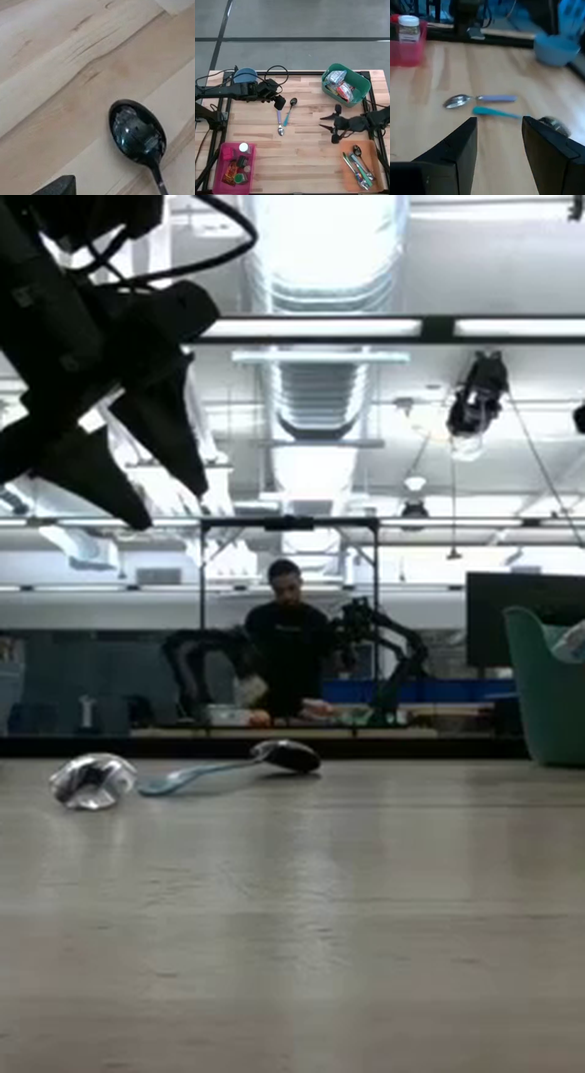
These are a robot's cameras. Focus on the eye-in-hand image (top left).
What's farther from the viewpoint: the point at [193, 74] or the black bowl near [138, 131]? The point at [193, 74].
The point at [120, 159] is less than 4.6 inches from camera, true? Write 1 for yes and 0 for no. 0
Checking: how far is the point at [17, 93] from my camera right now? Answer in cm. 29.2 centimetres.
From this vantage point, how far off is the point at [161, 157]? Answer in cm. 27.0 centimetres.
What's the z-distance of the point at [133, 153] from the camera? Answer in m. 0.267 metres.
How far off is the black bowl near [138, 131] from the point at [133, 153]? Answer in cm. 1.9 centimetres.
